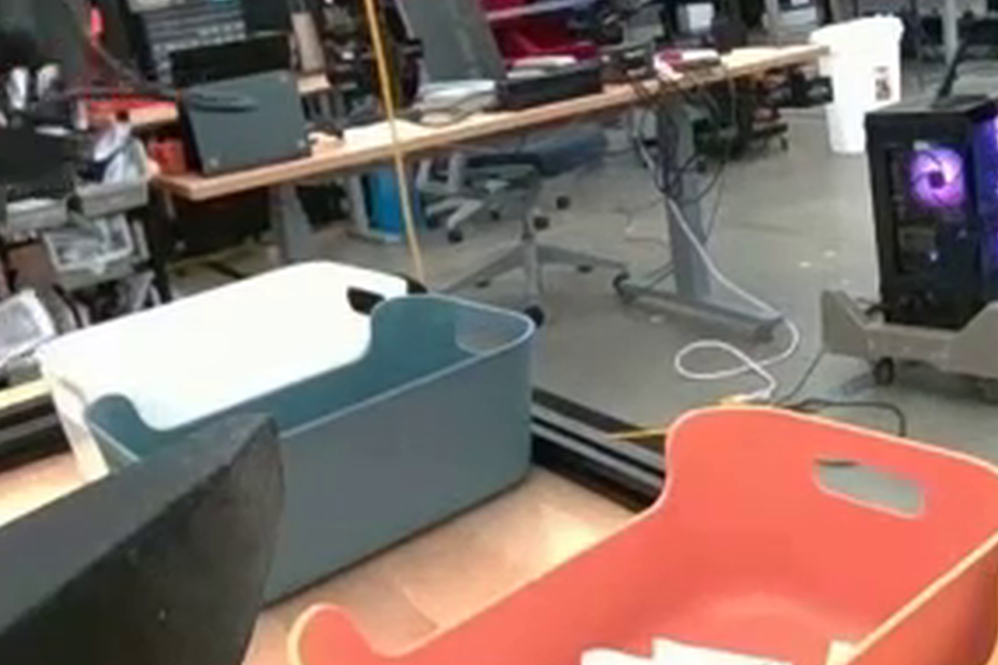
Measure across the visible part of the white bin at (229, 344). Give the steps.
Physical span ≈ 21.0 cm
Opposite edges: (57, 415), (381, 273)
Span in pixels = √((381 - 57)² + (415 - 273)²) = 354 px
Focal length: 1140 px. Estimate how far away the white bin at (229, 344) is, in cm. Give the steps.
Depth = focal length · physical span / span in pixels = 1140 · 21.0 / 354 = 67.6 cm
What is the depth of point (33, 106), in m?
0.576
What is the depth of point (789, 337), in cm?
290.8
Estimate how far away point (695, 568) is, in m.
0.442
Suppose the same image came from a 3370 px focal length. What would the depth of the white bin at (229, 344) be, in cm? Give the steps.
Depth = focal length · physical span / span in pixels = 3370 · 21.0 / 354 = 199.9 cm
